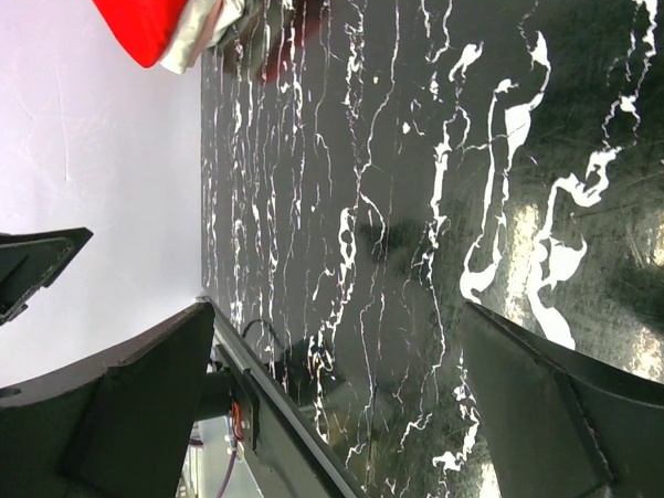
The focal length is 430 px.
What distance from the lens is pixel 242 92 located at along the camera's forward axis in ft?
1.786

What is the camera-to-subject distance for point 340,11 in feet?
1.041

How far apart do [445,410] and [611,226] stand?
0.131 meters

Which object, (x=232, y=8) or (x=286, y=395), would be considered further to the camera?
(x=232, y=8)

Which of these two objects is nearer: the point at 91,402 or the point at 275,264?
the point at 91,402

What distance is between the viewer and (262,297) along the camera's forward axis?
0.504 meters

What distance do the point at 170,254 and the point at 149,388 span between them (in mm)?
777

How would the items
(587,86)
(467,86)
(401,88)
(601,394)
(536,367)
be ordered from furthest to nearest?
(401,88) → (467,86) → (587,86) → (536,367) → (601,394)

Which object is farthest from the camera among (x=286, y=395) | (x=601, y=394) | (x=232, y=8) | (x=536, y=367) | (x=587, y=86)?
(x=232, y=8)

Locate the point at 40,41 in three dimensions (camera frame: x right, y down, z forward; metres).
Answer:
(-0.454, -0.323, 0.680)

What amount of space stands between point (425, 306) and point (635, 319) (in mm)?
111

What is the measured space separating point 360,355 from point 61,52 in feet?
2.325

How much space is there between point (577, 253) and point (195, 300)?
2.629 feet

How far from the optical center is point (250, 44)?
51.0cm

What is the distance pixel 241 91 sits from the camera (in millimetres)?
544

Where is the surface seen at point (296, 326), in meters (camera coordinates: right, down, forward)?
(-0.034, 0.074, 0.413)

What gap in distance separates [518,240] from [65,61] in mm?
780

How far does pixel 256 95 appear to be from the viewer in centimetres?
49.2

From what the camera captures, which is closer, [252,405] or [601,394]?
[601,394]

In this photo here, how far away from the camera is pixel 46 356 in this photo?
77.0 centimetres

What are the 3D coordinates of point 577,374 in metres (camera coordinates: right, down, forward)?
(0.048, 0.024, 0.082)

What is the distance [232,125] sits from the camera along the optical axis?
1.927ft

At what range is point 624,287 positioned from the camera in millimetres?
148
